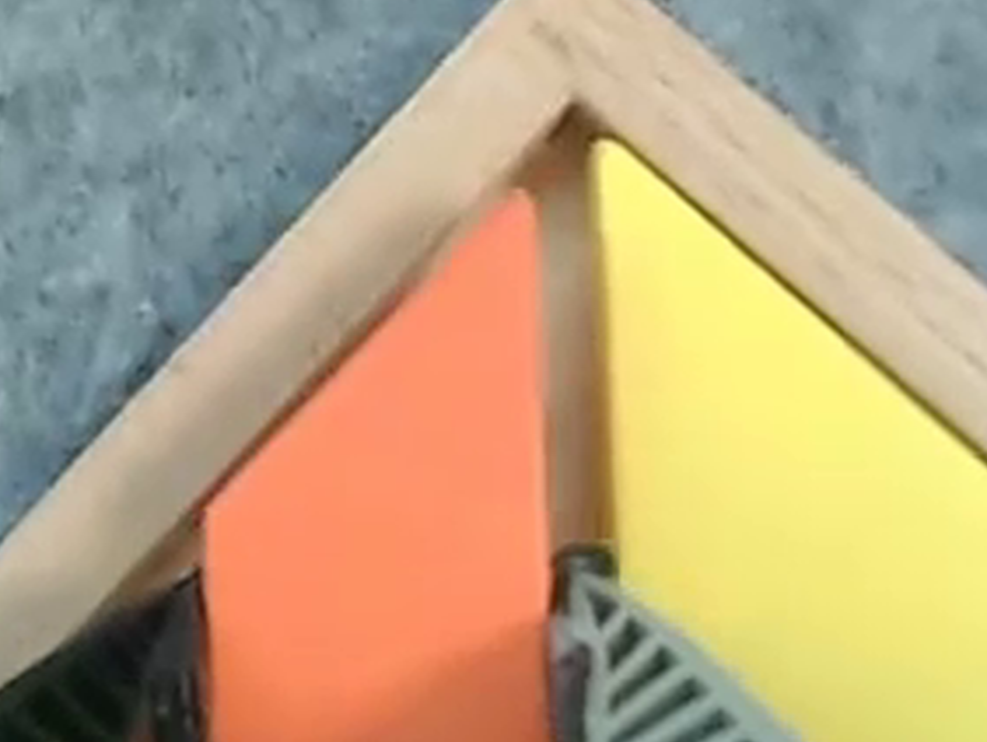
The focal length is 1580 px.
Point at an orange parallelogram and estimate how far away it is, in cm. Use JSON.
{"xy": [390, 439], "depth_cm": 12.4}
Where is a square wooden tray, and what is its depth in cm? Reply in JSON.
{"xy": [218, 404], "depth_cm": 13.3}
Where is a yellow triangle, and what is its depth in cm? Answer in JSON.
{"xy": [915, 649], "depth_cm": 12.5}
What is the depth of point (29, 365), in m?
0.143
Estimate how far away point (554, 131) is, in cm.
13.4
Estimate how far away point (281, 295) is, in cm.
13.4
